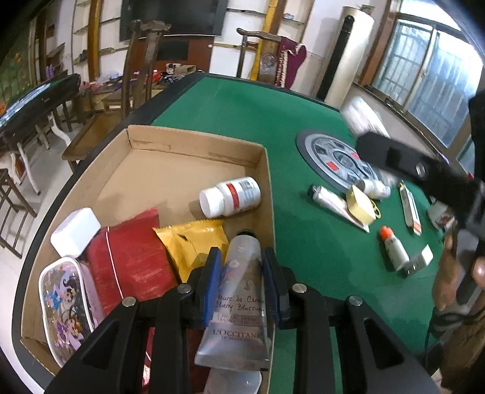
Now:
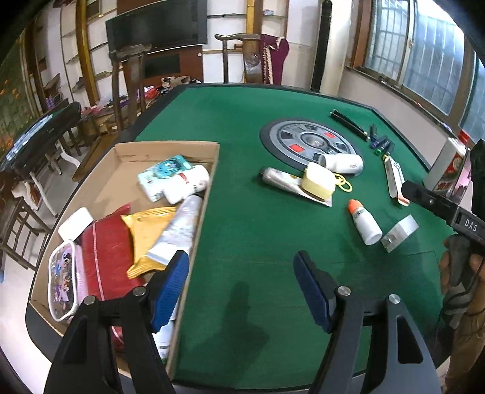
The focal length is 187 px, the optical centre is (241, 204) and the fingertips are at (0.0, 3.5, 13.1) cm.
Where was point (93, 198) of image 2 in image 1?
[96, 193]
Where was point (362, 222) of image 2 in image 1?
[395, 249]
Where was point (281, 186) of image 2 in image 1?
[331, 208]
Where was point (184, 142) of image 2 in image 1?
[219, 137]
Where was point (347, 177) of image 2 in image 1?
[376, 203]
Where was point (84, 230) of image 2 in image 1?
[90, 242]
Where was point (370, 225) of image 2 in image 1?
[403, 252]
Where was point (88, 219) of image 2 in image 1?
[95, 226]
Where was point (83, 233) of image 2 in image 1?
[90, 247]
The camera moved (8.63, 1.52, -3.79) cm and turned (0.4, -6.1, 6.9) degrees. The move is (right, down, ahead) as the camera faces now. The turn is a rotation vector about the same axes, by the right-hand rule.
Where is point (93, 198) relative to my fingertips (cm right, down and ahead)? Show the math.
In image 1: (96, 193)
Lens distortion: too large to triangulate
Estimated depth ≈ 23.4 cm
Right of the camera ≈ -24.2 cm
Down from the camera ≈ -0.9 cm
From the fingertips = (right, down, depth) − fingertips = (-24.2, -0.9, 23.4) − (0.0, 3.5, 13.1) = (-24.2, -4.4, 10.3) cm
If I closed now, would that point be between the fingertips? no
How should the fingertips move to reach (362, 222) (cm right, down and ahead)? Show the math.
In image 1: (395, 249)
Lens distortion: too large to triangulate
Estimated depth ≈ 20.2 cm
Right of the camera ≈ 15.4 cm
Down from the camera ≈ 2.3 cm
From the fingertips = (right, down, depth) − fingertips = (15.4, 2.3, 20.2) − (0.0, 3.5, 13.1) = (15.4, -1.2, 7.1) cm
If I closed now, would that point be between the fingertips? no
